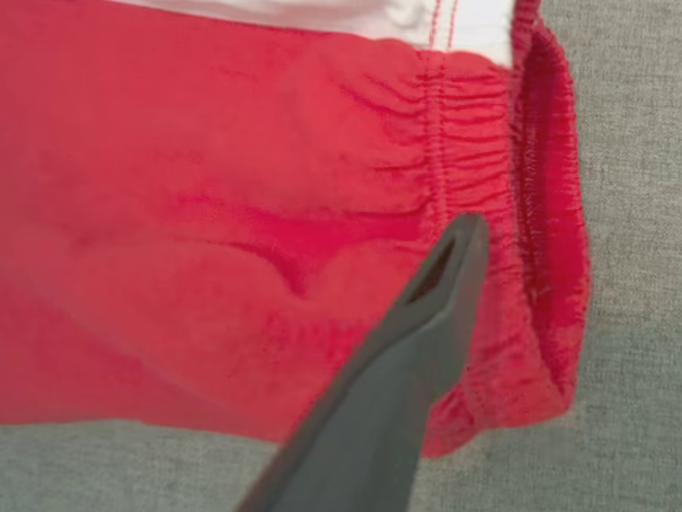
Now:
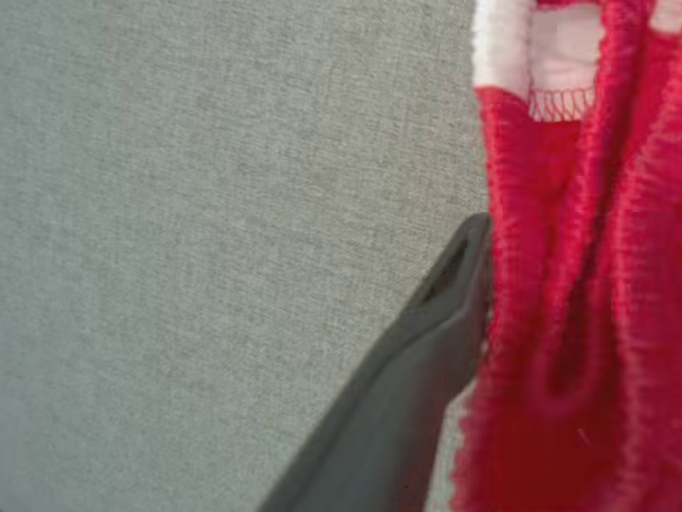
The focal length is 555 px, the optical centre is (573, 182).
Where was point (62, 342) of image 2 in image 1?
out of view
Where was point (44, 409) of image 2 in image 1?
out of view
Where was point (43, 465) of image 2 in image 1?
out of view
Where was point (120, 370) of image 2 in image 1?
out of view
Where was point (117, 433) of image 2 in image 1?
out of view
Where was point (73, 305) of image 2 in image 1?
out of view
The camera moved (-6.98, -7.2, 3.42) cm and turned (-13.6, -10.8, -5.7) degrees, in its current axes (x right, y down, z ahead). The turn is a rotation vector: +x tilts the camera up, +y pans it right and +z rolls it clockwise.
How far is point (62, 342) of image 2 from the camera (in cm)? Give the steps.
Same point in image 1: out of view, so can't triangulate
Depth by eye ≈ 20.3 cm
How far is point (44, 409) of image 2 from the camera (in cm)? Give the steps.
Same point in image 1: out of view, so can't triangulate
Depth by eye ≈ 21.3 cm
